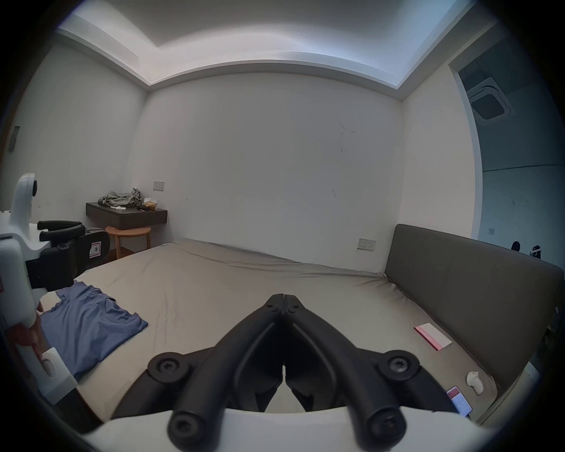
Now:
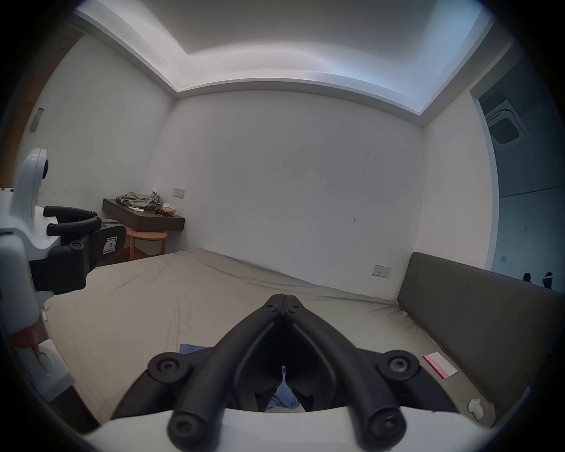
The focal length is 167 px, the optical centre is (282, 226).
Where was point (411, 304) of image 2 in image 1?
[399, 276]
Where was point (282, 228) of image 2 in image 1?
[263, 209]
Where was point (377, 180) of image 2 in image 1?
[355, 155]
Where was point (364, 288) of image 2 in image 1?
[350, 263]
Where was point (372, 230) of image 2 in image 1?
[353, 204]
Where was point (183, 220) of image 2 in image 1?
[165, 212]
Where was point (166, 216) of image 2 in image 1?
[148, 211]
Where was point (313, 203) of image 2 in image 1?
[292, 181]
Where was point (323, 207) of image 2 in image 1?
[302, 185]
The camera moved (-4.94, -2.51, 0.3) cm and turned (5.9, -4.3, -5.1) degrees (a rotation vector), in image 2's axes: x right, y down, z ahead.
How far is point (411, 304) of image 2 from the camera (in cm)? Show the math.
In image 1: (399, 276)
Lens distortion: too large to triangulate
Depth ≈ 98.6 cm
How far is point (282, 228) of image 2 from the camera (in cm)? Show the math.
In image 1: (263, 209)
Lens distortion: small
Without the rotation = (263, 209) rotated by (-5.9, 4.3, 5.1) degrees = (276, 225)
Parallax in x = 276 − 282 = -6 px, too small to triangulate
Depth ≈ 145.2 cm
